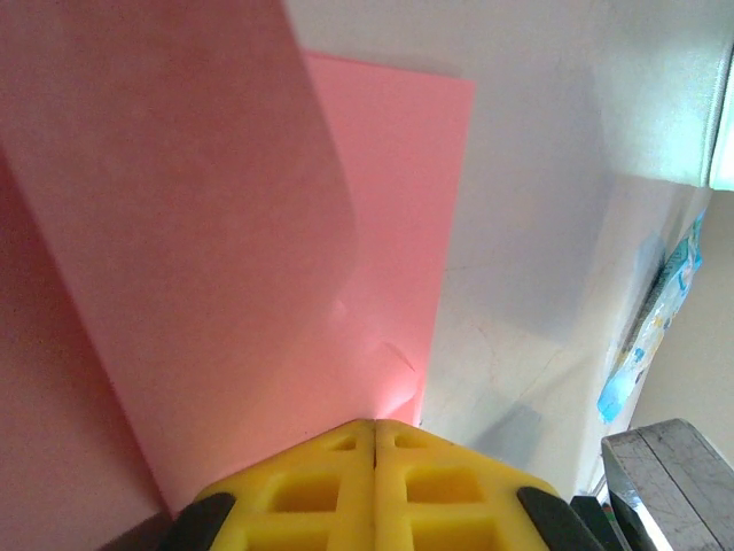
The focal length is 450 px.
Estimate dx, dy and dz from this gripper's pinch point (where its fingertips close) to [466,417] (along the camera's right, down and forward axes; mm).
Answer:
(28, 8, 42)

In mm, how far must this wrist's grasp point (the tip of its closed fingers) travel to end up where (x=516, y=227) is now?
67

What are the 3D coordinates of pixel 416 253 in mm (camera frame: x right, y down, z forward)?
(10, -4, 88)

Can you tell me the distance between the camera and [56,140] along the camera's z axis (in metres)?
0.040

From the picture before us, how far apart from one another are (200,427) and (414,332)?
4.9 centimetres

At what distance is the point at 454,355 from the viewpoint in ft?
0.380

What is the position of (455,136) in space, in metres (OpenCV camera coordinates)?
(0.017, -0.027, 0.087)

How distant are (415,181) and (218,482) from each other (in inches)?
2.32

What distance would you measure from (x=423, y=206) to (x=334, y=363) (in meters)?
0.034

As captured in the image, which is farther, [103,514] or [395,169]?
[395,169]

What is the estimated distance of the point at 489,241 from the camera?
0.111 meters

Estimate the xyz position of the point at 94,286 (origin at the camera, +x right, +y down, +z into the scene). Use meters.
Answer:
(-0.028, 0.001, 0.046)

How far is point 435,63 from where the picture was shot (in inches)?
2.98

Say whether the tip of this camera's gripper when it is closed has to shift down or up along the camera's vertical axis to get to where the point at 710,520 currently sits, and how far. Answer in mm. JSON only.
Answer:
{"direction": "down", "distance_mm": 20}

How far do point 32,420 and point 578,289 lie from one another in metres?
0.190

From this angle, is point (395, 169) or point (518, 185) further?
point (518, 185)

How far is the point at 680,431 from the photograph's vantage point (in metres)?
0.118

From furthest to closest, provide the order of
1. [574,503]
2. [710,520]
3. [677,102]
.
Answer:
[677,102]
[574,503]
[710,520]

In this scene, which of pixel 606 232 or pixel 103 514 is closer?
pixel 103 514

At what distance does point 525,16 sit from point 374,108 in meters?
0.049

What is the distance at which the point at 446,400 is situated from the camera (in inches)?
4.75

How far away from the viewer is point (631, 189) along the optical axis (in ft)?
0.686

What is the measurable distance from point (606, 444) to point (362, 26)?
0.120 meters

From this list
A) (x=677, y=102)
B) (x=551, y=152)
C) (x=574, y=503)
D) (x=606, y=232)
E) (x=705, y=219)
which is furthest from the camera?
(x=705, y=219)

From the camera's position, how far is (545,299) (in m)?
0.159

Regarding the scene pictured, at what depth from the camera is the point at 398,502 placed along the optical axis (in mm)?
61

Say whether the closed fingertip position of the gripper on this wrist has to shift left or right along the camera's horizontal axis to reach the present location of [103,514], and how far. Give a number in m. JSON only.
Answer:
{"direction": "left", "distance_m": 0.034}
